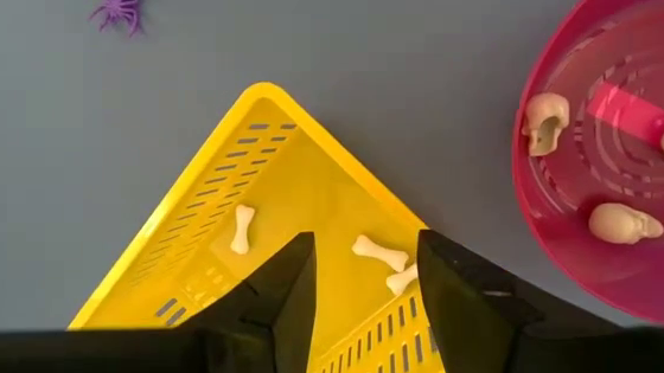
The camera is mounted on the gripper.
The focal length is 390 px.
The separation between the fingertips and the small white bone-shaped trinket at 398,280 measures 2.9 in.
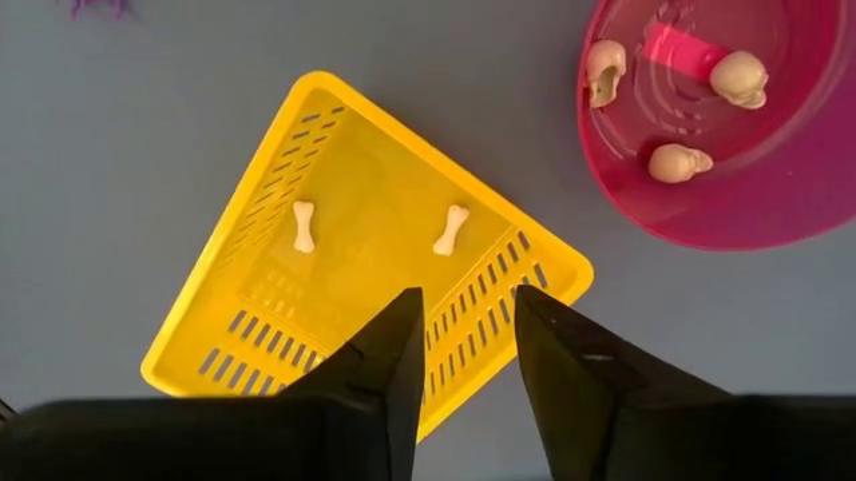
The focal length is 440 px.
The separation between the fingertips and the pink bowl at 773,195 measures 5.3 in.
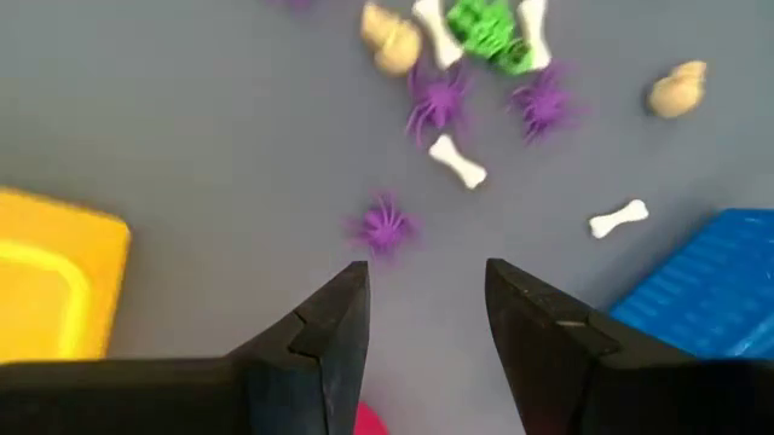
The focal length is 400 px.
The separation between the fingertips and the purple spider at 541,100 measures 3.6 in.
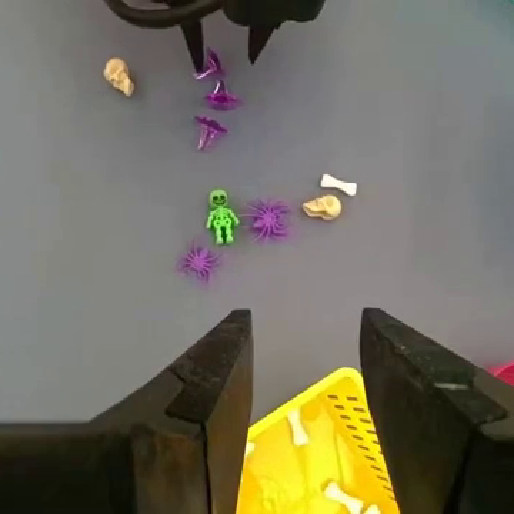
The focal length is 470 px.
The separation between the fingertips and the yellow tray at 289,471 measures 8.2 in.
